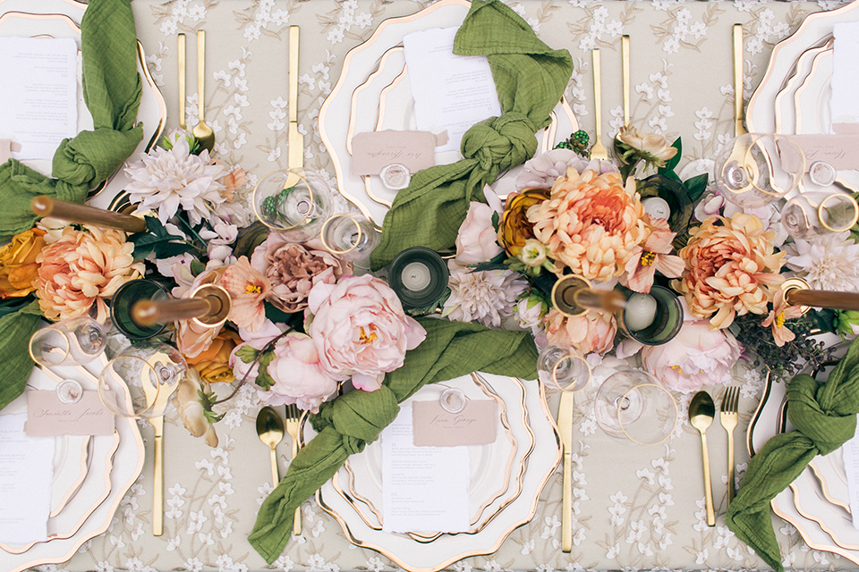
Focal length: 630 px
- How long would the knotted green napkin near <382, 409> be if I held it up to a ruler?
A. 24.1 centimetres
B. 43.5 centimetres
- B
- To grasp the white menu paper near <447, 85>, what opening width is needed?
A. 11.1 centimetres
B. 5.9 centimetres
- A
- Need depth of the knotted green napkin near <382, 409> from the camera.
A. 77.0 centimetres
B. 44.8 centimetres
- A
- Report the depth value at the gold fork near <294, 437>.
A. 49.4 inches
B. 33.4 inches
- B
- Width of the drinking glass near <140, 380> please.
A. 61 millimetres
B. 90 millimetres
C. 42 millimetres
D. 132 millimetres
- B
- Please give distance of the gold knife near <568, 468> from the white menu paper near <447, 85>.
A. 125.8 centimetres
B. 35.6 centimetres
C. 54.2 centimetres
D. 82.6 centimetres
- C
